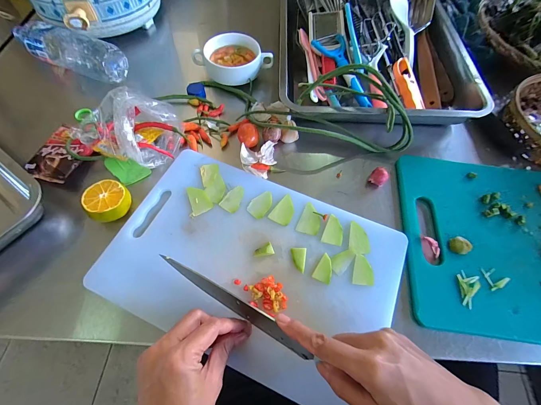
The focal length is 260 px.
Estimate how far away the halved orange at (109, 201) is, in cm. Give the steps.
Endpoints: (80, 201), (132, 201)
Real size ≈ 6.9 cm
Apparent size = 132 - 80 = 52 px
Depth = focal length × real size / apparent size = 260 × 6.9 / 52 = 34.5 cm
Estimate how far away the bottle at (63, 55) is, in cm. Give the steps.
Endpoints: (12, 30), (128, 71)
Real size ≈ 22.7 cm
Apparent size = √((128 - 12)² + (71 - 30)²) = 123 px
Depth = focal length × real size / apparent size = 260 × 22.7 / 123 = 48.0 cm
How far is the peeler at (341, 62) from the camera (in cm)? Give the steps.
Endpoints: (315, 40), (370, 107)
Real size ≈ 15.4 cm
Apparent size = √((370 - 315)² + (107 - 40)²) = 87 px
Depth = focal length × real size / apparent size = 260 × 15.4 / 87 = 46.0 cm
